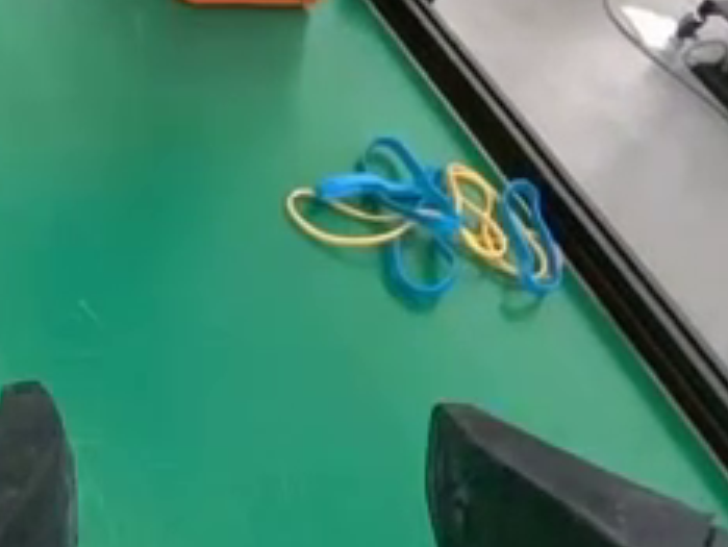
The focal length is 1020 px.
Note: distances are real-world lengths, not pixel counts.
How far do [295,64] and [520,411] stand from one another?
0.741ft

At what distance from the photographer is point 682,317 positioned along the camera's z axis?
51.3cm

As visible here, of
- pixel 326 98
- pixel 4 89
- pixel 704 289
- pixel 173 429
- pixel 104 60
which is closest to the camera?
pixel 173 429

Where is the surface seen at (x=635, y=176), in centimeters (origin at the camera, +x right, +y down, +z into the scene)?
(60.7, -22.5, 249.9)

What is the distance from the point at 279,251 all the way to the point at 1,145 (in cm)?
12.8

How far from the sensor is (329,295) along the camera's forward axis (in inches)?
17.24

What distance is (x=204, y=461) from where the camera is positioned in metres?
0.348

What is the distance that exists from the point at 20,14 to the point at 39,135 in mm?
90

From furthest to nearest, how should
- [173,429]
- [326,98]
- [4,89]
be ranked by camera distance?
[326,98] > [4,89] > [173,429]

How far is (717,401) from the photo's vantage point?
486mm

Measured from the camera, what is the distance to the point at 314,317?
1.390 feet

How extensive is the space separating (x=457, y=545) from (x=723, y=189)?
2686mm

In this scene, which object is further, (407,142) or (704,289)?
(704,289)

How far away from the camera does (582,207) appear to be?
1.801ft

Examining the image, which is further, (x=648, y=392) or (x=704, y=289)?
(x=704, y=289)

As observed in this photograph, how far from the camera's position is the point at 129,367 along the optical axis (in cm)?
36.1

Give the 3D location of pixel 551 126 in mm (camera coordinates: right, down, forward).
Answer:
(422, -346, 2503)

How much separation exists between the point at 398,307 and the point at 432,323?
1.6 centimetres

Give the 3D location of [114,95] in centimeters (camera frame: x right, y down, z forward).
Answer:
(-11.8, -8.4, 46.5)

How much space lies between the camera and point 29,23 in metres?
0.474

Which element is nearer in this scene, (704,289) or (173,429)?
(173,429)

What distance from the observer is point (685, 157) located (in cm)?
266.6

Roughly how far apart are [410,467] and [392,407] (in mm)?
27
